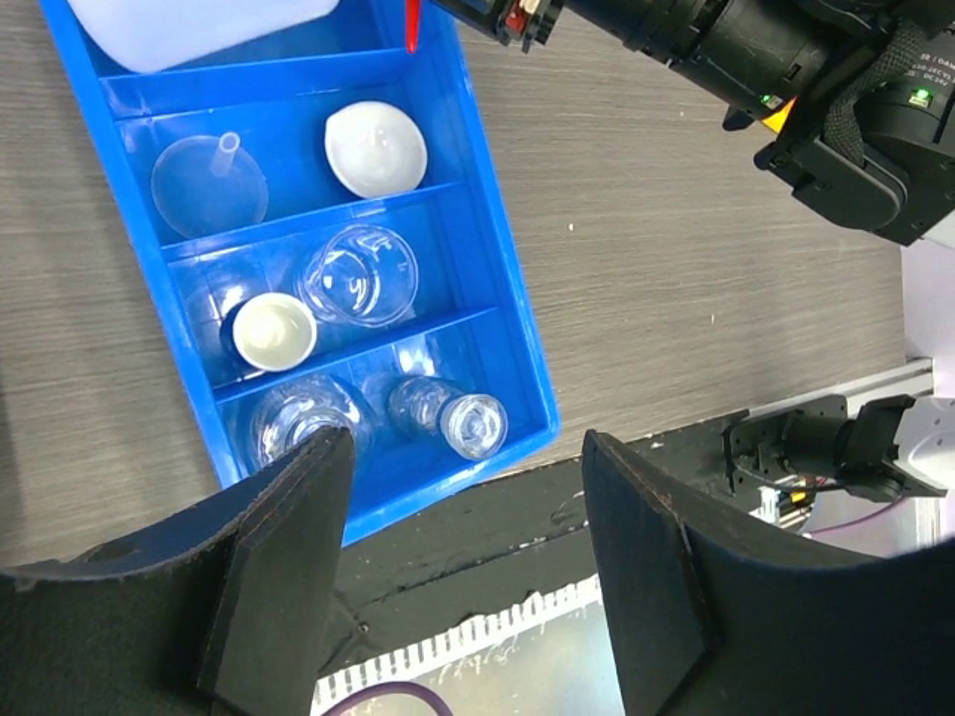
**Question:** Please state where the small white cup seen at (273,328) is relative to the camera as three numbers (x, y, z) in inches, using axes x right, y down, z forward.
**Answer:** [-4.6, -0.7, 13.2]

